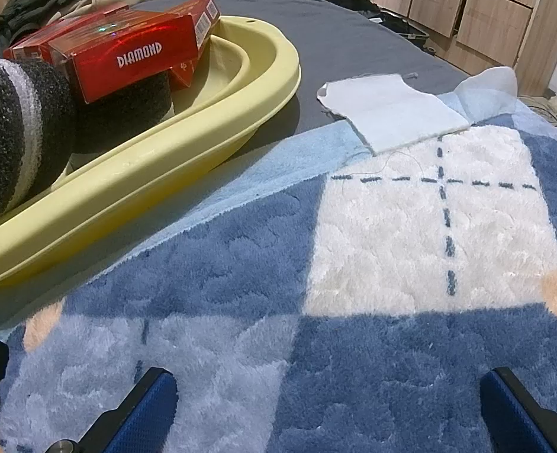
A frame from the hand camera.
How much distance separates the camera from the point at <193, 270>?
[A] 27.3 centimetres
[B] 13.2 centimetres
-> B
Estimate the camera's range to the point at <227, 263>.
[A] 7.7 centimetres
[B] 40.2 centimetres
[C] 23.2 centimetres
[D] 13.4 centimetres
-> D
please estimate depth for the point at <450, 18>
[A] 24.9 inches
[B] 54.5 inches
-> B
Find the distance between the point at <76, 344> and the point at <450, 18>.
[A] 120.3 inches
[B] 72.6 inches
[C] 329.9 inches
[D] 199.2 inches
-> B
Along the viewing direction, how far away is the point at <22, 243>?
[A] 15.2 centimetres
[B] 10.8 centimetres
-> B
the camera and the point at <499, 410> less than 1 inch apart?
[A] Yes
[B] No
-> B
